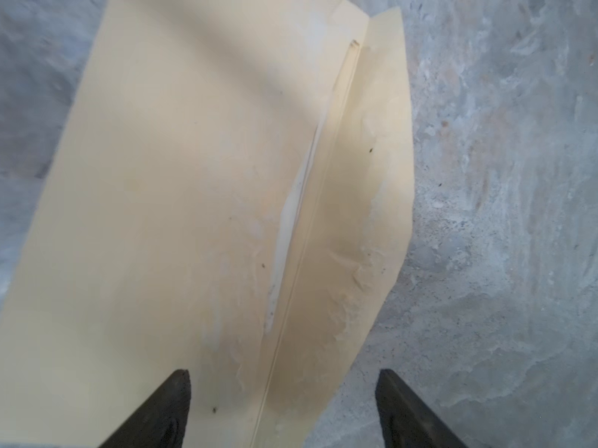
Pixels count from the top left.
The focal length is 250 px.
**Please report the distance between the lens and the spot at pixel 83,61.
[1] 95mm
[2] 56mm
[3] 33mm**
[1]

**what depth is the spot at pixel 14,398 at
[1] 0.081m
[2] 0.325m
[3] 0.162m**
[1]

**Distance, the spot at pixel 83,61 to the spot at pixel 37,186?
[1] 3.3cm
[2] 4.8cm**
[2]

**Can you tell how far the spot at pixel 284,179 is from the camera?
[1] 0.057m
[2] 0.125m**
[2]

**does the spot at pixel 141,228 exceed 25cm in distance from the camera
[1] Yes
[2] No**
[2]

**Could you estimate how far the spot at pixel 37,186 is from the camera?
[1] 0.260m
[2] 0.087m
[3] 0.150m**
[2]

